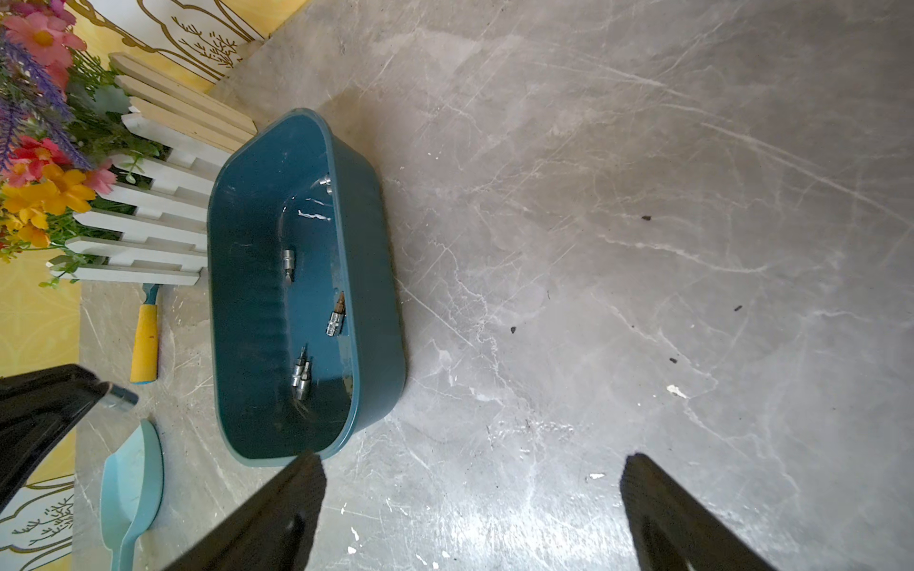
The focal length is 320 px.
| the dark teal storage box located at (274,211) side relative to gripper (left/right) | left |
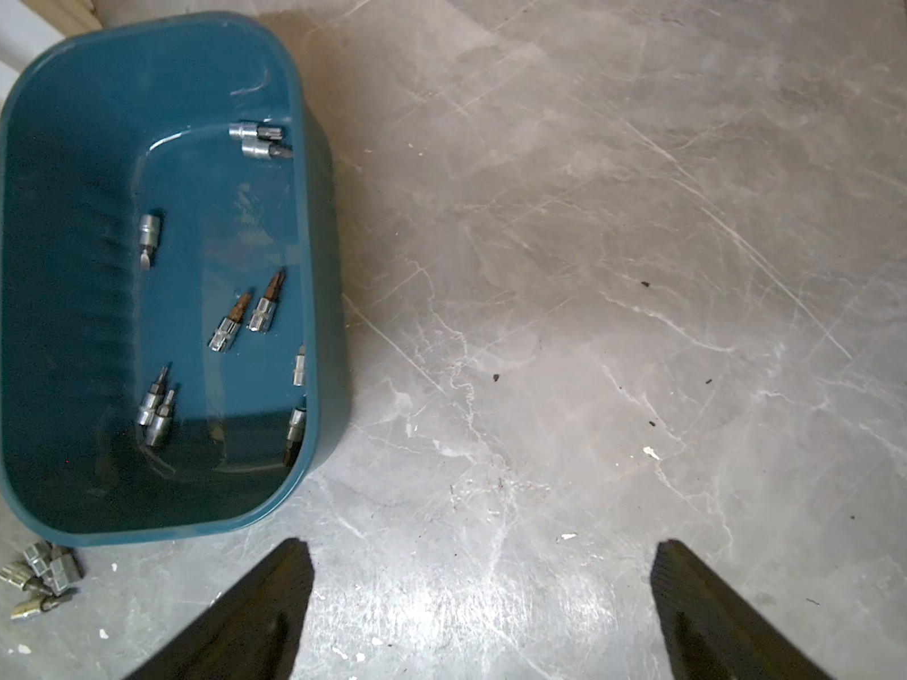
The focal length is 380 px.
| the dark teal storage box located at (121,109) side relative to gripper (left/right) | left |
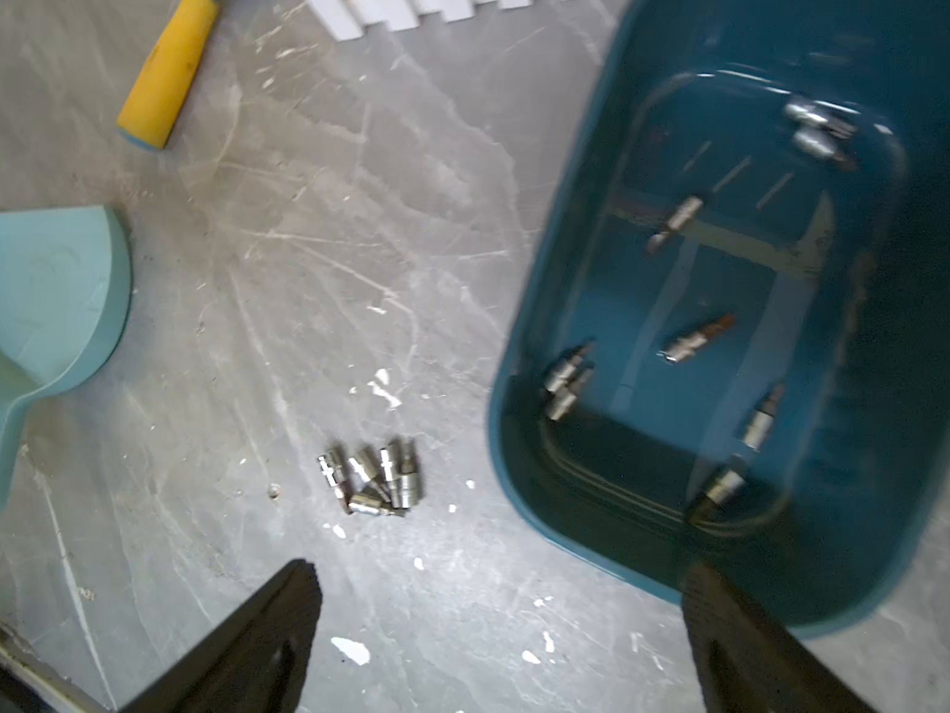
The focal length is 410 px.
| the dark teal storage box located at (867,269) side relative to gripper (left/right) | right |
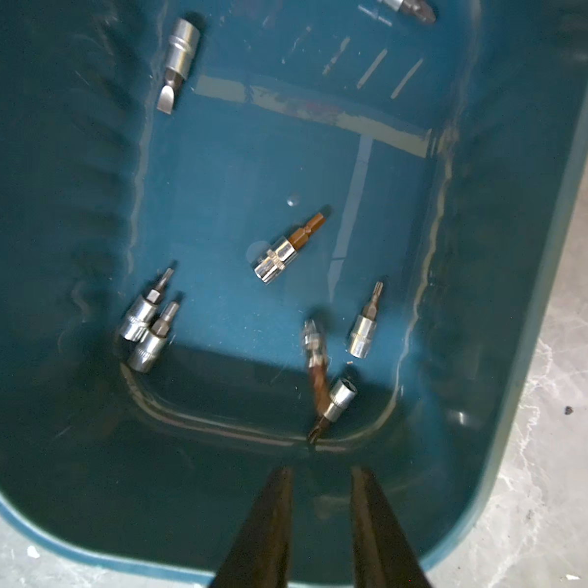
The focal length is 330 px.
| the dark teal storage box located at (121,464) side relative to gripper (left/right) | left |
